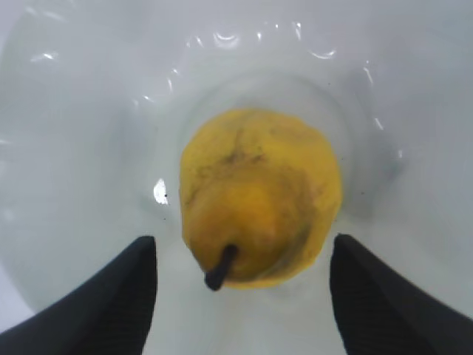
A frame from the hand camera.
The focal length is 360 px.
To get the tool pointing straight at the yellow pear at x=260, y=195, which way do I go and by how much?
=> 0.2 inches to the right and 1.1 inches up.
